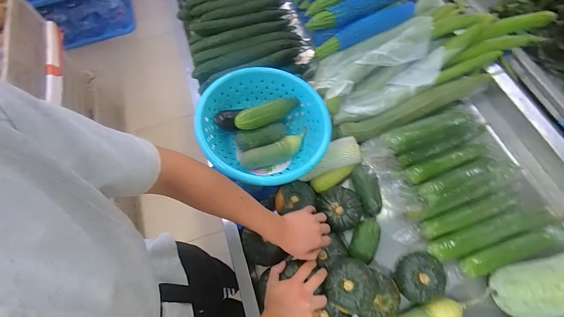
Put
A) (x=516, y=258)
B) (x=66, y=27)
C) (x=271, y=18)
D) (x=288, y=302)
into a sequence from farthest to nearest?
(x=66, y=27), (x=271, y=18), (x=516, y=258), (x=288, y=302)

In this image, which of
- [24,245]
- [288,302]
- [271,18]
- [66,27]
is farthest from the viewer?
[66,27]

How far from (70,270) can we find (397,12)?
37.69 inches

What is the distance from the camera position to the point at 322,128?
2.147 ft

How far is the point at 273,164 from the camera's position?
69.4 cm

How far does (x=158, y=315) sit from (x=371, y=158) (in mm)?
556

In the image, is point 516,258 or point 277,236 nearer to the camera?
point 277,236

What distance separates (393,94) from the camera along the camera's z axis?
752 mm

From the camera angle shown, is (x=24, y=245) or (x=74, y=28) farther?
(x=74, y=28)

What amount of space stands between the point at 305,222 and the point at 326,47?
0.573 metres

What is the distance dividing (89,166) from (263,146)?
0.423 m

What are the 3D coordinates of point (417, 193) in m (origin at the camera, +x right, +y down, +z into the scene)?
(0.319, 0.083, 0.625)

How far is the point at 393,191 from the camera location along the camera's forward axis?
66.3 cm

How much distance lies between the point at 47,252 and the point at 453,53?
91.7 centimetres

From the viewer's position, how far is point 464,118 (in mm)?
639

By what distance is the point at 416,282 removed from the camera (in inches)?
22.82

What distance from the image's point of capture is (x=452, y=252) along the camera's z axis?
0.622m

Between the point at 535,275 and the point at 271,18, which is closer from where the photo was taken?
the point at 535,275

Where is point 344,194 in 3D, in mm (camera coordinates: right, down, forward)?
(157, 91, 671)

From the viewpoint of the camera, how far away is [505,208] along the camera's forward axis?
63.5cm

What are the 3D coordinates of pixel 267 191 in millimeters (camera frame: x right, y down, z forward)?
(-38, 88, 711)

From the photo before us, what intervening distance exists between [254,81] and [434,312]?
0.678 metres

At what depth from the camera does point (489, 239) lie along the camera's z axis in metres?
0.613
